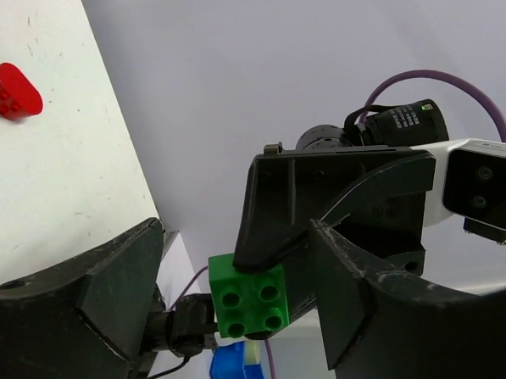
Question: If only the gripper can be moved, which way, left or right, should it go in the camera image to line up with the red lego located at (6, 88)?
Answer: left

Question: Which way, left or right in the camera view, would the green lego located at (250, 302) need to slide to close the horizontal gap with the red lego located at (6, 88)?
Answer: left

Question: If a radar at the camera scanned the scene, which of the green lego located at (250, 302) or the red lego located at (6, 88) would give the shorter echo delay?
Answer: the green lego

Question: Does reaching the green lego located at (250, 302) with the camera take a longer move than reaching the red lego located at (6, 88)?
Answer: no

